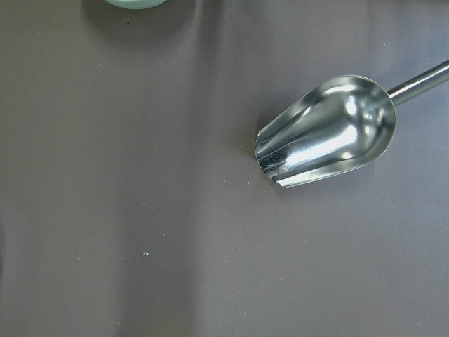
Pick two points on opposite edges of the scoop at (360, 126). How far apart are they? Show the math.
Real span ≈ 9.6 cm
Endpoints: (336, 77), (376, 158)
Apparent span = √((376 - 336)² + (158 - 77)²) = 90 px
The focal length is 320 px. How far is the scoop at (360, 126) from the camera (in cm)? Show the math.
Distance from the camera = focal length × real span / apparent span = 320 × 9.6 / 90 = 34.1 cm
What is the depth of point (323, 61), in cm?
37.8
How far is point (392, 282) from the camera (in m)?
0.370
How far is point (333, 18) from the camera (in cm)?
37.9
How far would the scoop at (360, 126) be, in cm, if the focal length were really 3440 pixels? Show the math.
Distance from the camera = focal length × real span / apparent span = 3440 × 9.6 / 90 = 366.9 cm
